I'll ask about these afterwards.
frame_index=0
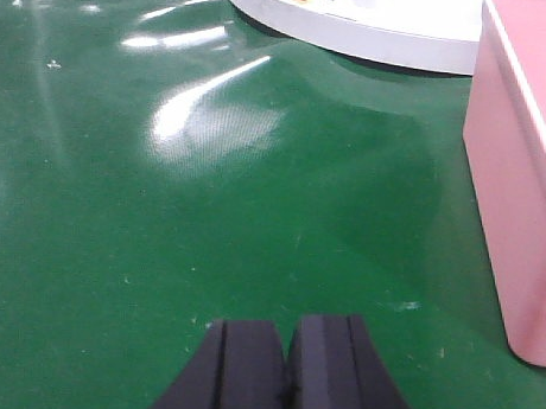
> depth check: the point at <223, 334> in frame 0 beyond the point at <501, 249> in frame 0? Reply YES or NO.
NO
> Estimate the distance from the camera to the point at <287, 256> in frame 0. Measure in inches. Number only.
13.0
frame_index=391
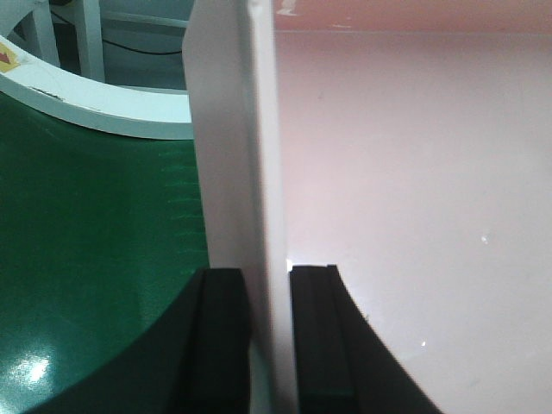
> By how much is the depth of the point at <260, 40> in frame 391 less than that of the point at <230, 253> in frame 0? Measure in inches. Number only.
9.7
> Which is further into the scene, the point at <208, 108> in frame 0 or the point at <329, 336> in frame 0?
point at <208, 108> in frame 0
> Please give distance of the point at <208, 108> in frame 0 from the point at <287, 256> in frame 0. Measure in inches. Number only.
7.2
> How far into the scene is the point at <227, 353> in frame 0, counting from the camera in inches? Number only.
4.0
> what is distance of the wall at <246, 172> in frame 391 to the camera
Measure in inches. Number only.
4.2
